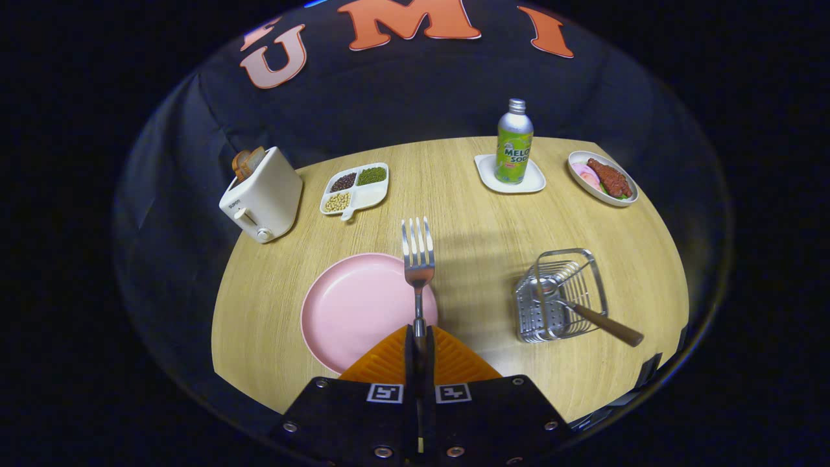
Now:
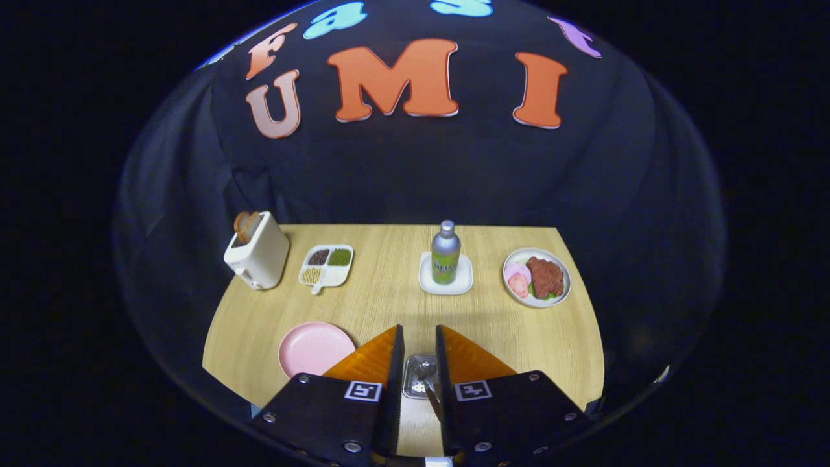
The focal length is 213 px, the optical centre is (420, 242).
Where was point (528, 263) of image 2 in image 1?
[589, 164]
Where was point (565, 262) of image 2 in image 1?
[620, 169]
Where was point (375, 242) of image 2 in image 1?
[412, 156]
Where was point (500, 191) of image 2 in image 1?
[534, 102]
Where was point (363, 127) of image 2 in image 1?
[379, 54]
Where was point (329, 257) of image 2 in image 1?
[358, 179]
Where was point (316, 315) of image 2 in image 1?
[351, 250]
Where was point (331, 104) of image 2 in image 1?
[343, 40]
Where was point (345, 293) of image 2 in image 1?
[389, 213]
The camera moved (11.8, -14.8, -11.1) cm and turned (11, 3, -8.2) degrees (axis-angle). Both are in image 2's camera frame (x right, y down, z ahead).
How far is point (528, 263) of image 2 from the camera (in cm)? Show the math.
Same point in image 1: (589, 164)
Lens distortion: too large to triangulate
Depth by eye ≈ 51.4 cm
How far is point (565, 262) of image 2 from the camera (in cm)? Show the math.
Same point in image 1: (620, 169)
Lens distortion: too large to triangulate
Depth by eye ≈ 52.6 cm
